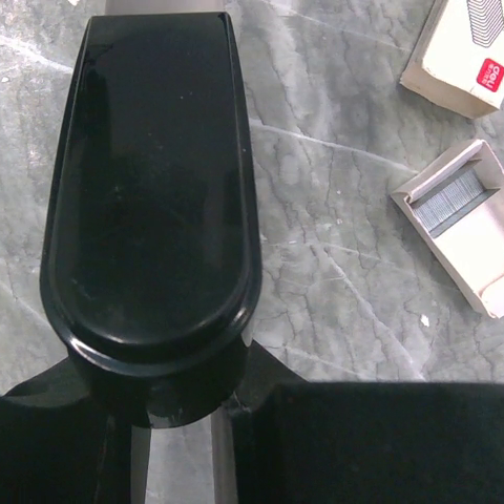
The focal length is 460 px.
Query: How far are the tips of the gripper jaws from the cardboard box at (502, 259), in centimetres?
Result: 11.3 cm.
